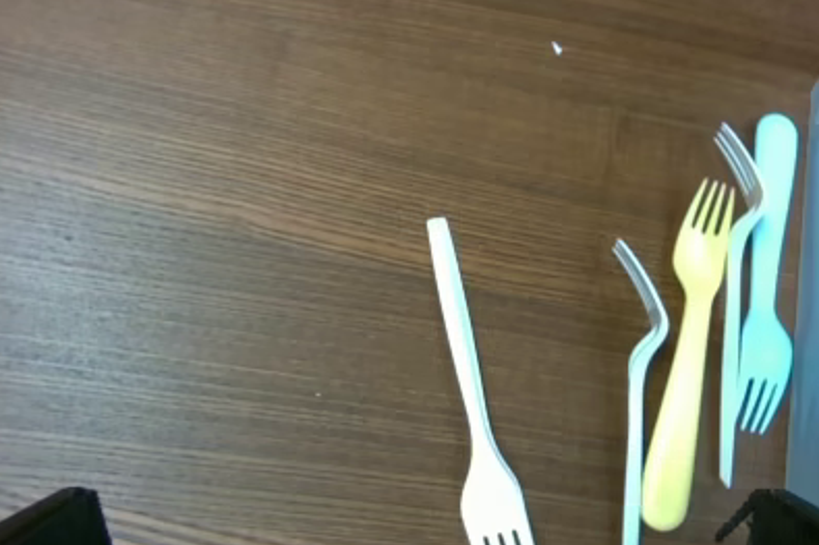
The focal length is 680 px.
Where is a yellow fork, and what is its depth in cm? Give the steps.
Position in the image: (703, 237)
Opposite edges: (658, 529), (711, 181)
Apparent span = sqrt((711 - 658)^2 + (529 - 181)^2) = 352 px
True span: about 16.6 cm
Depth = focal length * true span / apparent span = 680 * 16.6 / 352 = 32.1 cm
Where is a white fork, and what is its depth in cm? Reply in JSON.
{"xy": [496, 521], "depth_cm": 27.7}
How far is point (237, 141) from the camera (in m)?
0.30
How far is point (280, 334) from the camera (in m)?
0.29
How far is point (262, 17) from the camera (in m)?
0.32
